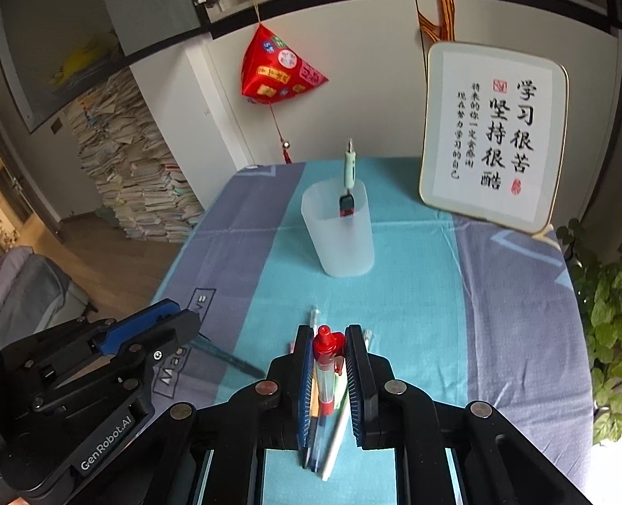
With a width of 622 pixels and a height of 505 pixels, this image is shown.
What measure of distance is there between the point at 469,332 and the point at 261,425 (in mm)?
249

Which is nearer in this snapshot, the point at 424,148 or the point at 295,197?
the point at 424,148

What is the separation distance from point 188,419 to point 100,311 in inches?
65.60

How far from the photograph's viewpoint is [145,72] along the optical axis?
1.905ft

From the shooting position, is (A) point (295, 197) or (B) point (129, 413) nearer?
(B) point (129, 413)

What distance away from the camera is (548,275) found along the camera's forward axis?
0.249 m

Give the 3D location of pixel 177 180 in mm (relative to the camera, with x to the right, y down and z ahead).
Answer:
(-555, -300, 1046)

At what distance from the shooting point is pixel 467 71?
10.39 inches

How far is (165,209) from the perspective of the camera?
1.219 m

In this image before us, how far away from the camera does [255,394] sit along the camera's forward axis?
0.074 m

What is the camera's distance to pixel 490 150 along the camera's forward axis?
0.289 meters

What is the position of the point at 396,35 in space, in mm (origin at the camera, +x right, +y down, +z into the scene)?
(171, -466, 449)

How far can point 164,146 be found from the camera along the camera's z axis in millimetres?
910

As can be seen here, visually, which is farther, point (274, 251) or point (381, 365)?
point (274, 251)

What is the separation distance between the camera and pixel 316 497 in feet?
0.581

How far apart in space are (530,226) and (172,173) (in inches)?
45.88

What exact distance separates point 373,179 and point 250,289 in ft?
0.868
